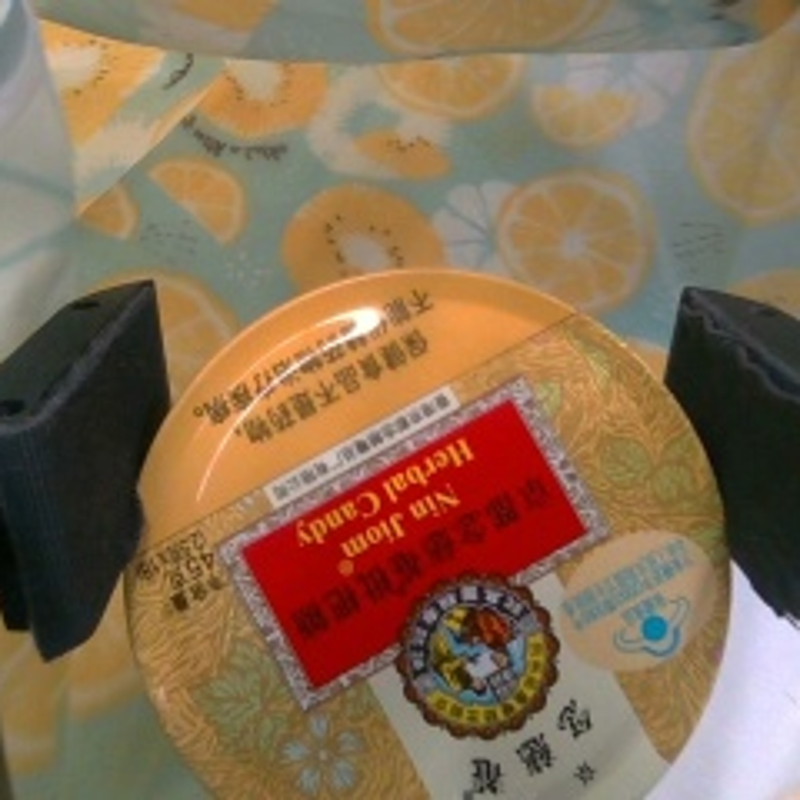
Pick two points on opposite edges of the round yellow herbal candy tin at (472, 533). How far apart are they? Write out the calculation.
Real span ≈ 6.2 cm
Edge pixels: (148, 533), (721, 533)
Span in pixels = 721 - 148 = 573 px
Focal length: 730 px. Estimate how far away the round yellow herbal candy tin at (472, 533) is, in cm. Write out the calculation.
Distance = focal length · real span / span in pixels = 730 · 6.2 / 573 = 7.9 cm
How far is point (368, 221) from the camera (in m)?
0.22
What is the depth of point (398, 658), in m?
0.08
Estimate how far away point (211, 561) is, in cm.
7.7
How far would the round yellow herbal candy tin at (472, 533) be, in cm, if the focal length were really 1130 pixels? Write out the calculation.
Distance = focal length · real span / span in pixels = 1130 · 6.2 / 573 = 12.2 cm
